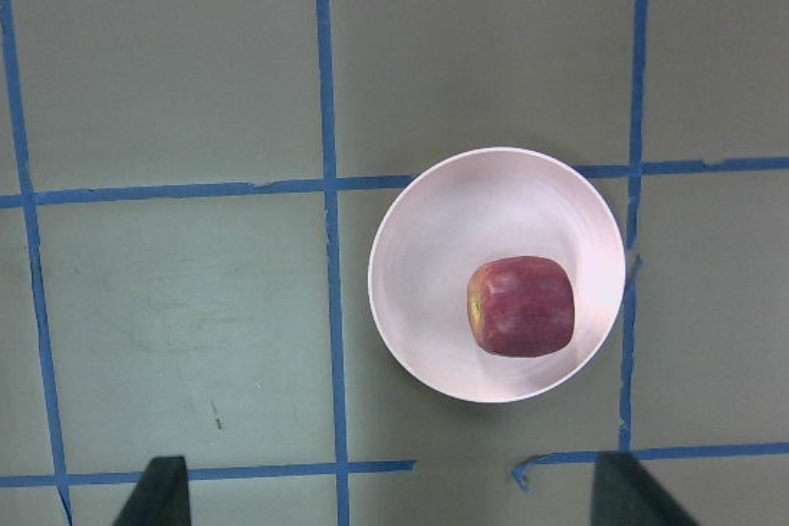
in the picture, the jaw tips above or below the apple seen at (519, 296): below
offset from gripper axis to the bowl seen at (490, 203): right: 10 cm, then up: 4 cm
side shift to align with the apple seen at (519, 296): right: 10 cm
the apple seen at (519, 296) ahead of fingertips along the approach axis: 31 cm
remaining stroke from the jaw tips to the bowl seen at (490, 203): 38 cm
